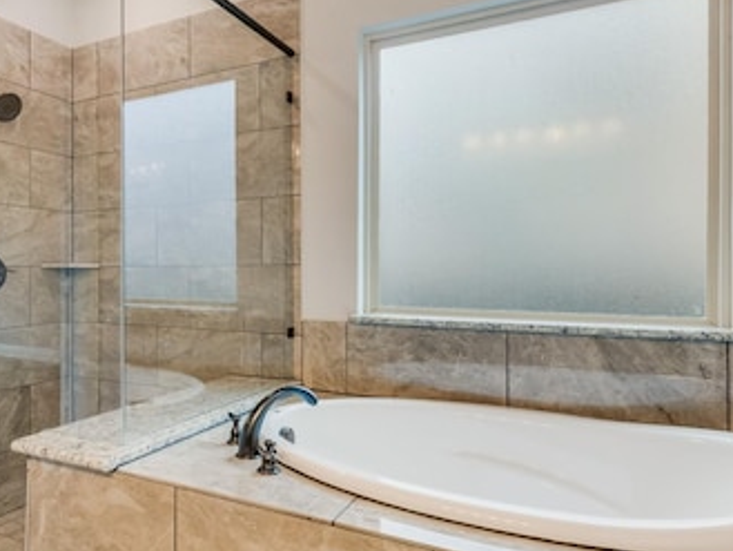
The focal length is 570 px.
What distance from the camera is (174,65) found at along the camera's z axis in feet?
7.42

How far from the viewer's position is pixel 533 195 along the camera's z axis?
7.24 ft

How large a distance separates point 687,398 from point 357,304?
42.7 inches

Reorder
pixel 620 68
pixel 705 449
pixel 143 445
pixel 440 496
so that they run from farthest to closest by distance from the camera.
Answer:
pixel 620 68
pixel 705 449
pixel 143 445
pixel 440 496

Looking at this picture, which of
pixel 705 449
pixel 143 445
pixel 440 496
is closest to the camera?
pixel 440 496

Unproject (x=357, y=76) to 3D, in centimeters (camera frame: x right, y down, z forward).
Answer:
(-6, -79, 229)

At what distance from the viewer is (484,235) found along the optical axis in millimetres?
2259

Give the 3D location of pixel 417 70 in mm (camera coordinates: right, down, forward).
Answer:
(173, -812, 2343)

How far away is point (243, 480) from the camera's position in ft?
4.29

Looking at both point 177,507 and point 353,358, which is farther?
point 353,358

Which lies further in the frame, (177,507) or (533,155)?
(533,155)

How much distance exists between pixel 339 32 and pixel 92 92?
44.5 inches

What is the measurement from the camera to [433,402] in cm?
202

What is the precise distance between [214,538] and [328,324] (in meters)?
1.18

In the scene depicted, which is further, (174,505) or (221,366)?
(221,366)

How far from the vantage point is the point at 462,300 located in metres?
2.28

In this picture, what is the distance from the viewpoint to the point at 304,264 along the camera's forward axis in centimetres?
236

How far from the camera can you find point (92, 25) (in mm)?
2309

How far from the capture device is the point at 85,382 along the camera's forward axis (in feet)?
7.76

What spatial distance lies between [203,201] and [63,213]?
0.73 meters

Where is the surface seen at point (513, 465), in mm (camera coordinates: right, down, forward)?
(434, 597, 1911)

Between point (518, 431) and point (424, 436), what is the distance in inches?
11.3

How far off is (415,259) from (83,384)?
1.55m
